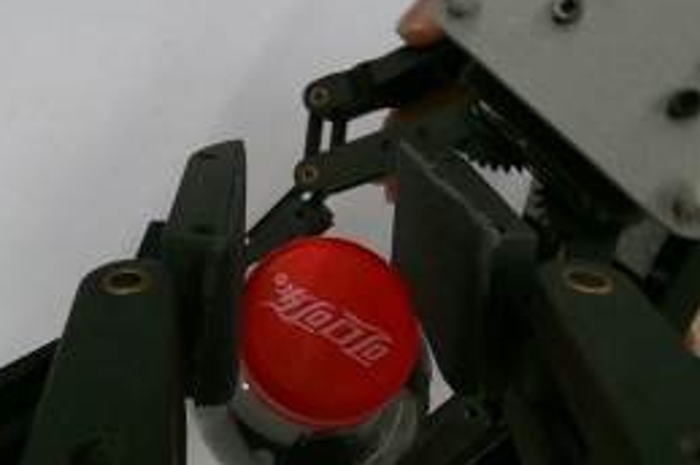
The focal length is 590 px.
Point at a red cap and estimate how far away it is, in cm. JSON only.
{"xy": [331, 333], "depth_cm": 9.1}
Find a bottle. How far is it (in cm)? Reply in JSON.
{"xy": [312, 436], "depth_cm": 9.3}
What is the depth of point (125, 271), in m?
0.08
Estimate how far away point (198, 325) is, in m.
0.08
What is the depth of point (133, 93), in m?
0.32
